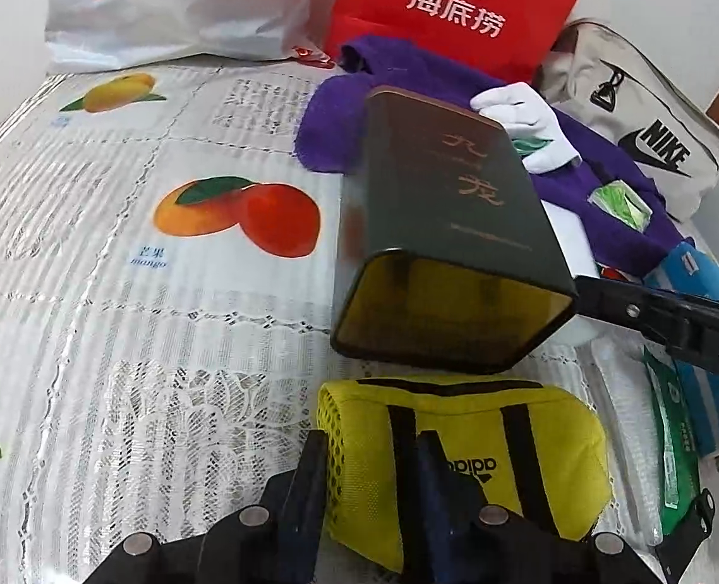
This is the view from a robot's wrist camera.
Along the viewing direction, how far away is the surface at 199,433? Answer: 11.6 cm.
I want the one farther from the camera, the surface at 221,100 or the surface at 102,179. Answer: The surface at 221,100.
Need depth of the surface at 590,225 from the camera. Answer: 23.1 cm.
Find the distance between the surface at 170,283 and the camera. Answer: 14.8 cm.
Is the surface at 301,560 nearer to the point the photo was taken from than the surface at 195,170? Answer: Yes.
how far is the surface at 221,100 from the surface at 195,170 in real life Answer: 9.0 cm.
